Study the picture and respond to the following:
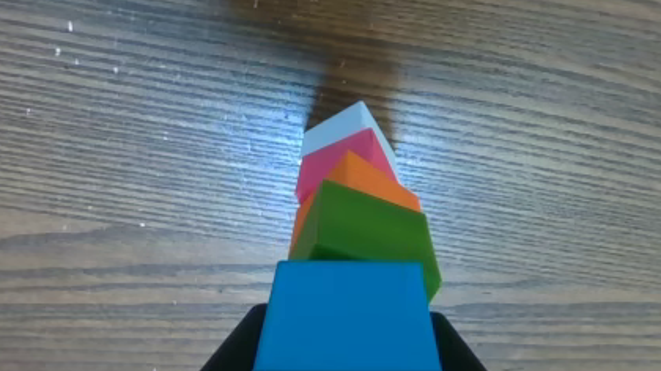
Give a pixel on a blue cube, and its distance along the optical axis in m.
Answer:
(348, 340), 0.082 m

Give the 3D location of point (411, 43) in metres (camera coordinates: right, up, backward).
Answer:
(0.029, 0.050, -0.180)

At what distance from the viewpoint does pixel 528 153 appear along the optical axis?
19.8 centimetres

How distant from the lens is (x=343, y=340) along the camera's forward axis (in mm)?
82

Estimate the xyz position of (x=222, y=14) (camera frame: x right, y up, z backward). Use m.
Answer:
(-0.037, 0.059, -0.178)

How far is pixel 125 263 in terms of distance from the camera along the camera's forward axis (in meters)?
0.227

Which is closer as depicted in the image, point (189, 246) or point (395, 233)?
point (395, 233)

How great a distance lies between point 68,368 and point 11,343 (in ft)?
0.093

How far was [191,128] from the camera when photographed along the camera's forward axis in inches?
7.77

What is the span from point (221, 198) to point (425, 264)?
121 millimetres

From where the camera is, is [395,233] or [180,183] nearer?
[395,233]

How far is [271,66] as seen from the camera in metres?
0.186

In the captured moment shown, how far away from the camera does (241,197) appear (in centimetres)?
21.0

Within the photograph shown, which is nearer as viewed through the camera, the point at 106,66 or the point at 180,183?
the point at 106,66

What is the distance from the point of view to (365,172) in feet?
0.449

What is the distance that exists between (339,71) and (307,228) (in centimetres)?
8.8

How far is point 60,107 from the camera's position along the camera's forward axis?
0.195 m

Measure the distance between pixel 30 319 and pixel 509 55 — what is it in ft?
0.782
